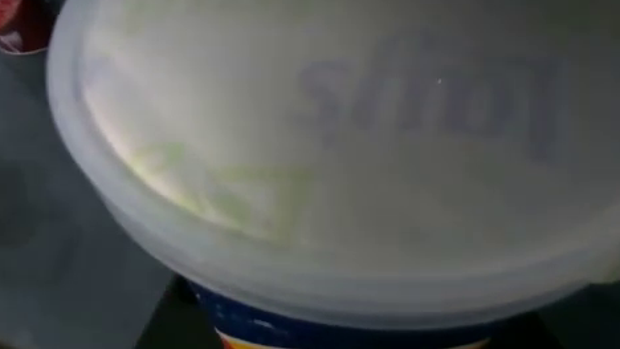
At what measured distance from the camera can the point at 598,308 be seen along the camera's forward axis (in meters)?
0.25

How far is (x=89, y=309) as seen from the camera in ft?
0.81

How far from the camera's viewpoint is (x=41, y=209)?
289mm

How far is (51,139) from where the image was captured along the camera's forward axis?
12.84 inches

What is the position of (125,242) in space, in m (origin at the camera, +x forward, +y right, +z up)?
(0.274, -0.119, -0.044)

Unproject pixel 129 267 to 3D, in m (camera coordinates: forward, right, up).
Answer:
(0.264, -0.112, -0.058)

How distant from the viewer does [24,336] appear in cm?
23.7

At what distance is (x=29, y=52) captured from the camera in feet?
1.24

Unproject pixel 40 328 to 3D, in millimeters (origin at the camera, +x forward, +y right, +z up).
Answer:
(240, -155, -89)

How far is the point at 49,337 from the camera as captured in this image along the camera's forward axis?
0.24 m

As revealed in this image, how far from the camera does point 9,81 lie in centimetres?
36.5

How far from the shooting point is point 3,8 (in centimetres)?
34.3
